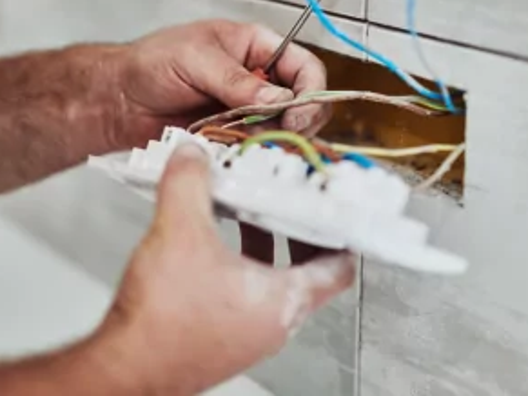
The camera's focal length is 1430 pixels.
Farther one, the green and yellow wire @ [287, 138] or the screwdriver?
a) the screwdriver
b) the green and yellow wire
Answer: a
